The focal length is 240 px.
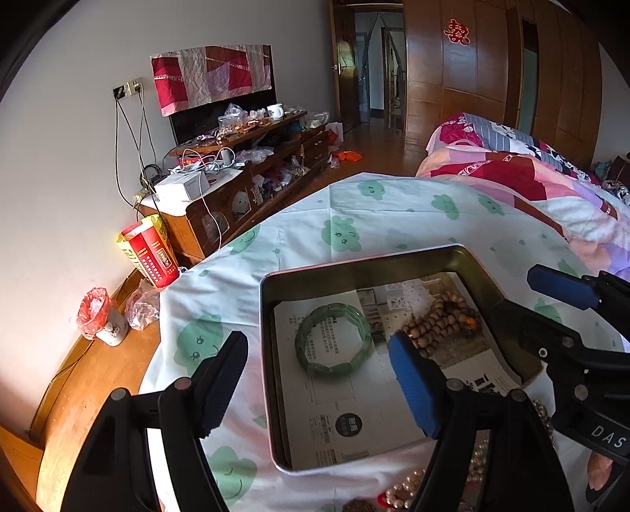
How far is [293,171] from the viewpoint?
1.53 m

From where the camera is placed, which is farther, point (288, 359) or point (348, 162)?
point (348, 162)

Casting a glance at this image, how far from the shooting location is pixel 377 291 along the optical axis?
228 mm

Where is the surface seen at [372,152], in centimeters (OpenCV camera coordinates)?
(58.2, -126.2, 230.8)

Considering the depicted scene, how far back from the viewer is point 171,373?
0.16 m

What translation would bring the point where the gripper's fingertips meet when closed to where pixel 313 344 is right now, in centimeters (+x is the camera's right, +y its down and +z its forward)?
(-0.3, 2.5, 6.3)

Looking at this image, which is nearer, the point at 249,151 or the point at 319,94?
the point at 249,151

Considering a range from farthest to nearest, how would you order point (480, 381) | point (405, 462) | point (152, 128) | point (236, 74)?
point (236, 74)
point (152, 128)
point (480, 381)
point (405, 462)

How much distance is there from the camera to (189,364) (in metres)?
0.17

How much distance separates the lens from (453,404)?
0.06 meters

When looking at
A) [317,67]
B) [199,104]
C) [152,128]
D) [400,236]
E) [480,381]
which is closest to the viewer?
[480,381]

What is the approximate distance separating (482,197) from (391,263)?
11.07 inches

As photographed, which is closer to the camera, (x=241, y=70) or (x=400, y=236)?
(x=400, y=236)

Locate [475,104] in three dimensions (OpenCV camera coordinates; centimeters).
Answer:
(174.2, -184.9, 175.8)

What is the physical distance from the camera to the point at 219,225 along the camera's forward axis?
40.95 inches

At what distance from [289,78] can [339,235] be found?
210.3cm

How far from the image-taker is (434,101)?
6.552ft

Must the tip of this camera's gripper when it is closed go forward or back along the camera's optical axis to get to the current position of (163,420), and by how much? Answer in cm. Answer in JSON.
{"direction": "back", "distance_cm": 8.0}

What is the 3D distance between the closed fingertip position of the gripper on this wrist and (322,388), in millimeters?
64

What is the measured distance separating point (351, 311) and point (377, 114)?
506.4 cm

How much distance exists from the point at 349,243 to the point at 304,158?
1.50 metres

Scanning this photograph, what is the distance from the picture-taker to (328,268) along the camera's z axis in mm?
199

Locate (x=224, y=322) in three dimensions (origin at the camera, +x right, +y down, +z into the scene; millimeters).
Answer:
(-84, 46, 205)

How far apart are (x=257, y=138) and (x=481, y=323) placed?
1.52 meters

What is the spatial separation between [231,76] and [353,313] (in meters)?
1.53

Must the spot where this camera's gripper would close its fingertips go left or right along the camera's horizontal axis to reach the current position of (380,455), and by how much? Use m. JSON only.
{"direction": "right", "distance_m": 0.033}

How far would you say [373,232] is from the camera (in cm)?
29.2
